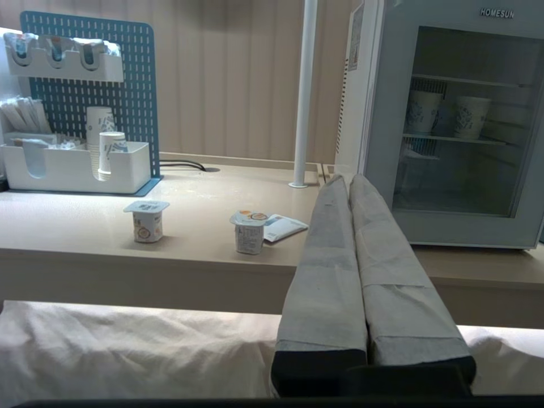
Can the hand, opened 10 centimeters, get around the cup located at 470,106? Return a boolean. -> true
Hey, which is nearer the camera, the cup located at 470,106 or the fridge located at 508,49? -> the fridge
